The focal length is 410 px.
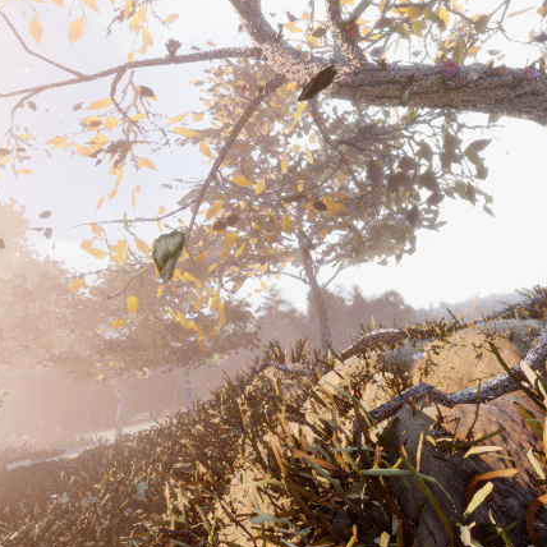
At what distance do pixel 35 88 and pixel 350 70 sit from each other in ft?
30.3

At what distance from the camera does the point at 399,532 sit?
3.62 meters

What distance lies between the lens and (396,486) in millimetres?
4261

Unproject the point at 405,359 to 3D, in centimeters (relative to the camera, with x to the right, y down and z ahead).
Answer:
(285, 185, 908)

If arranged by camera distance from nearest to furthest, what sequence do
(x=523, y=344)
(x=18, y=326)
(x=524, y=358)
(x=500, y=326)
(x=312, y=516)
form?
(x=312, y=516), (x=524, y=358), (x=523, y=344), (x=500, y=326), (x=18, y=326)

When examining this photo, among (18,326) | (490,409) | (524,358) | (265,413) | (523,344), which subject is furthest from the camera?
(18,326)

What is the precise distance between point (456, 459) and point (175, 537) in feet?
13.4

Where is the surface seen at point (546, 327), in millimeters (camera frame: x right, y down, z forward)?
(4354, 848, 6743)

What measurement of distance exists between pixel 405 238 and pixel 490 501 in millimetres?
18044

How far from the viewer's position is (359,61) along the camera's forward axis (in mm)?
9050

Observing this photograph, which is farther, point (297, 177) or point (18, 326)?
point (18, 326)

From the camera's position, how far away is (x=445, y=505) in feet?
12.9

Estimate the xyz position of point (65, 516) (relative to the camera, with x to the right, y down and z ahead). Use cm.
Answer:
(-682, 792, 1351)

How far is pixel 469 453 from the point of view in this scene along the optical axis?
4.07 metres

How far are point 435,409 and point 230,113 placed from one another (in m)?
34.5

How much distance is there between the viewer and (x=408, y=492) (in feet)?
13.6

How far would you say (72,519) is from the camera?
43.5 feet

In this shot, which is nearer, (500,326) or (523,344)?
(523,344)

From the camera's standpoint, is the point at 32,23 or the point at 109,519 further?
the point at 32,23

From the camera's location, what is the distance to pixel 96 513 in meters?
13.2

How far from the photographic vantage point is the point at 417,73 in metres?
8.76

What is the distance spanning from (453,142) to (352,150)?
18.5 meters

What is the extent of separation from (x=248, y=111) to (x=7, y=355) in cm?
4638
